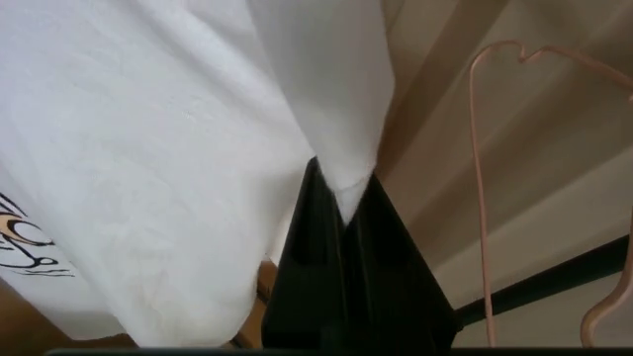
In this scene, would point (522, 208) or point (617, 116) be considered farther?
point (522, 208)

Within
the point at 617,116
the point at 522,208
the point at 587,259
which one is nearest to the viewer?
the point at 587,259

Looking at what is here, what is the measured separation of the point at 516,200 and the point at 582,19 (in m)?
0.267

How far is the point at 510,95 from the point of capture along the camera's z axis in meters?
0.446

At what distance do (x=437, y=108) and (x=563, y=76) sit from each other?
0.561 feet

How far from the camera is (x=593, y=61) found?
14.44 inches

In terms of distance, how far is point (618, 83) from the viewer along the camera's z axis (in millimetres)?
358

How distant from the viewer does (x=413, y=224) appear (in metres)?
0.738

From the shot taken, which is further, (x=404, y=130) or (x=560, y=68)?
(x=404, y=130)

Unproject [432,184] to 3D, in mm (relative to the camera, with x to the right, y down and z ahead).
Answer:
(232, 12, 633)

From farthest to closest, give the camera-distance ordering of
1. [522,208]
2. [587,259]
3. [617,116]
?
[522,208] > [617,116] > [587,259]

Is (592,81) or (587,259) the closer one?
(587,259)

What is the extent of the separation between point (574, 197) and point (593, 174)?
0.150 ft

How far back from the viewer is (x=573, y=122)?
0.407m

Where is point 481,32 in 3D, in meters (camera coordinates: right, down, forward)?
(0.220, -0.196, 0.420)

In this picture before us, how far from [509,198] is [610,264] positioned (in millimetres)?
322

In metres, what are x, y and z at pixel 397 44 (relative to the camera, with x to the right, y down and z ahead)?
(0.137, -0.228, 0.536)

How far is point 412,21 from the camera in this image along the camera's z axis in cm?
48.6

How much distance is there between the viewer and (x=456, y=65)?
1.530ft

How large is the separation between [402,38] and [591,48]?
0.251 m

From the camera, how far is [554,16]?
1.205 feet

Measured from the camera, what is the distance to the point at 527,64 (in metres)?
0.411

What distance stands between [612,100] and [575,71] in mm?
52
